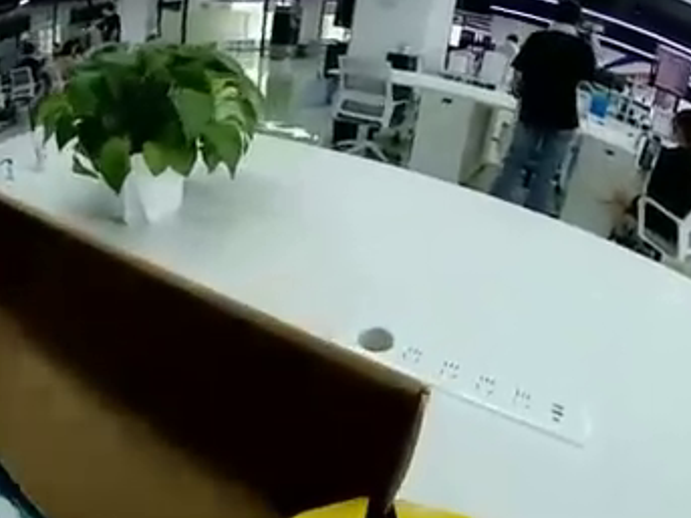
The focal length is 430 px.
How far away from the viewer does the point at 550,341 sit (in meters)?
0.483

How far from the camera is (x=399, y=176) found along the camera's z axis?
944 mm

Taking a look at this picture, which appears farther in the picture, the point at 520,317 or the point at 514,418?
the point at 520,317

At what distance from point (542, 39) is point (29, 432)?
2.837 m

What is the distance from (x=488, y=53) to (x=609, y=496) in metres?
5.544

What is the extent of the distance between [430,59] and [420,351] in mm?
5407

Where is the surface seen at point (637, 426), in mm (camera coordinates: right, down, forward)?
(324, 177, 362)

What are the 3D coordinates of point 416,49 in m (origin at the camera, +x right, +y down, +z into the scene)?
(0.836, -2.691, 4.887)

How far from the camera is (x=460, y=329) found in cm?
49.0

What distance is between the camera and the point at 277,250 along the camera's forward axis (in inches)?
23.92

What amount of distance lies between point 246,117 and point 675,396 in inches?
29.60

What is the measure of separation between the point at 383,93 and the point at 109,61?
290.8 centimetres

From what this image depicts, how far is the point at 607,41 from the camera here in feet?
13.841

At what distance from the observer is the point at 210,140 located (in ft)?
1.914

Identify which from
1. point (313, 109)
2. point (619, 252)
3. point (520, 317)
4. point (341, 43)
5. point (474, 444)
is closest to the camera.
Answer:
point (474, 444)

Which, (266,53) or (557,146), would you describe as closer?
(557,146)

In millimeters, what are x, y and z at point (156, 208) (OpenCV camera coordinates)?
(-314, -91, 656)

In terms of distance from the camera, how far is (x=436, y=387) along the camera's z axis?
40.4 centimetres

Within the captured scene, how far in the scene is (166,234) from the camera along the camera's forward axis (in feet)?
2.058

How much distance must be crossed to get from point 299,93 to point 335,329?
4915 millimetres

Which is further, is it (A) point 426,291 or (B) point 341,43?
(B) point 341,43

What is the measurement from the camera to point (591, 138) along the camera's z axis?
2.408 meters

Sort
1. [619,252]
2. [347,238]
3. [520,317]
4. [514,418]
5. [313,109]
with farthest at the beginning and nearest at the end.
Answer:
[313,109]
[619,252]
[347,238]
[520,317]
[514,418]
